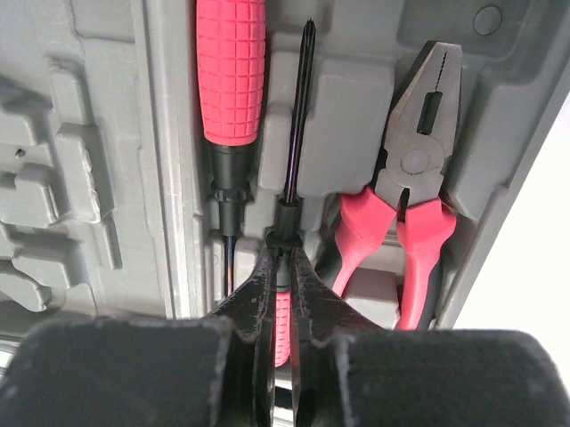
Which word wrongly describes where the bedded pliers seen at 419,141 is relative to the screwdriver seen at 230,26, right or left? left
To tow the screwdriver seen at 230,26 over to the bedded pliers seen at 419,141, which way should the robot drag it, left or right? right
